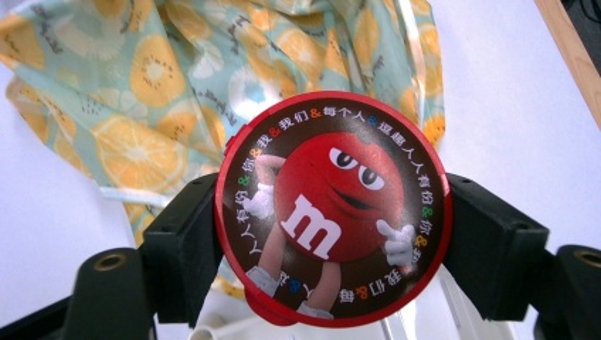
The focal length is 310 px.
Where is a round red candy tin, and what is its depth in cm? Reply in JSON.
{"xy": [332, 194], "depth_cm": 8.3}
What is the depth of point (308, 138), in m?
0.085
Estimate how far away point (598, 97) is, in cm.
29.8
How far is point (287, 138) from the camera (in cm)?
8.5
